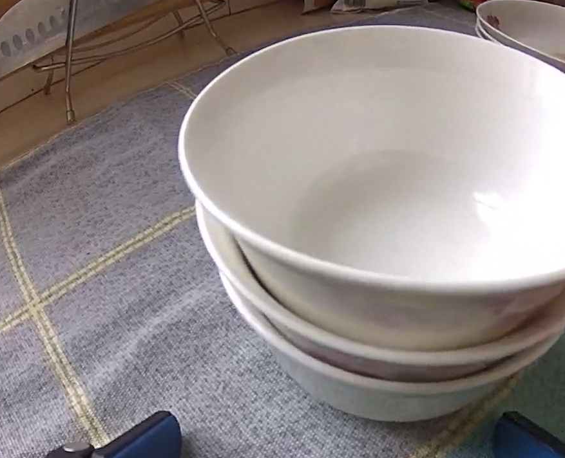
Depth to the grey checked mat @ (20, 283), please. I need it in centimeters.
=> 20.7
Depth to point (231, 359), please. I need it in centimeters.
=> 16.5
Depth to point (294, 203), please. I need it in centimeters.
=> 14.5
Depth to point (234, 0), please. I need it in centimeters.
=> 49.3
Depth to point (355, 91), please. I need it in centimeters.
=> 15.0
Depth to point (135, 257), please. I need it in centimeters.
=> 21.2
